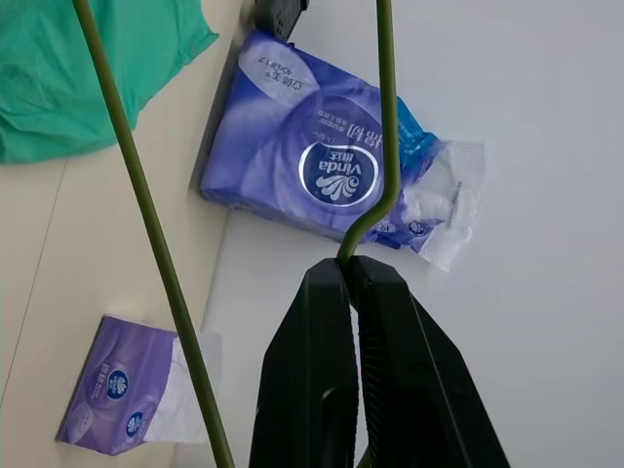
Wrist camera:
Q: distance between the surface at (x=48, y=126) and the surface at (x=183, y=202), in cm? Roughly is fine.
26 cm

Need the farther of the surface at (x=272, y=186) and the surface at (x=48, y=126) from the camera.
the surface at (x=272, y=186)

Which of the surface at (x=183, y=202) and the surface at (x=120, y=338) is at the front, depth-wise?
the surface at (x=120, y=338)

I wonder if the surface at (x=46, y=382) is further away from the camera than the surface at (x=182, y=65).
no

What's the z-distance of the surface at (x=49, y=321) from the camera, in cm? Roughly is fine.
31 cm

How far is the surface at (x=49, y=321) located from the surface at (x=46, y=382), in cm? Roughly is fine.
6 cm

